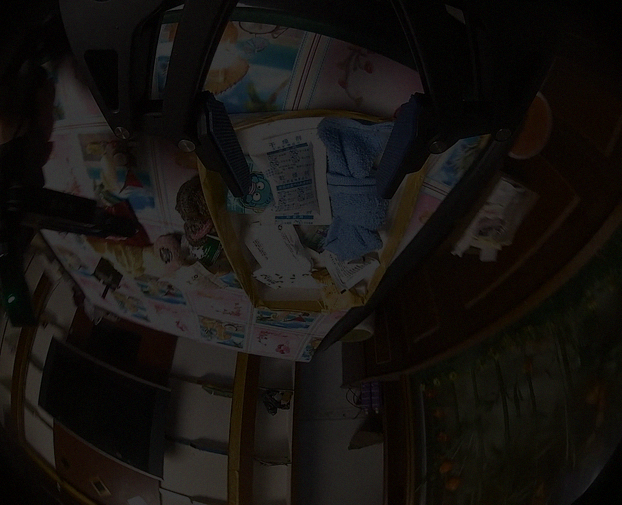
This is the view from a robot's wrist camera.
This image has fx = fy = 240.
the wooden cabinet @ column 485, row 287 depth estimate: 772 millimeters
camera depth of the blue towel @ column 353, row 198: 198 millimeters
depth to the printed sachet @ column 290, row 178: 192 millimeters
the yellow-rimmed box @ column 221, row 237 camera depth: 235 millimeters
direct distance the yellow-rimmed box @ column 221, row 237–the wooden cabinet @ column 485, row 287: 963 millimeters
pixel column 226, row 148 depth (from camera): 83 millimeters
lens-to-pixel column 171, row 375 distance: 1300 millimeters
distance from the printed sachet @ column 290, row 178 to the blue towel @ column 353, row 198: 55 millimeters
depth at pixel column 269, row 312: 484 millimeters
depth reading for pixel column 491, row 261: 762 millimeters
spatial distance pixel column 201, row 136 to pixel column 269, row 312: 451 millimeters
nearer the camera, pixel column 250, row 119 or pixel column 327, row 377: pixel column 250, row 119
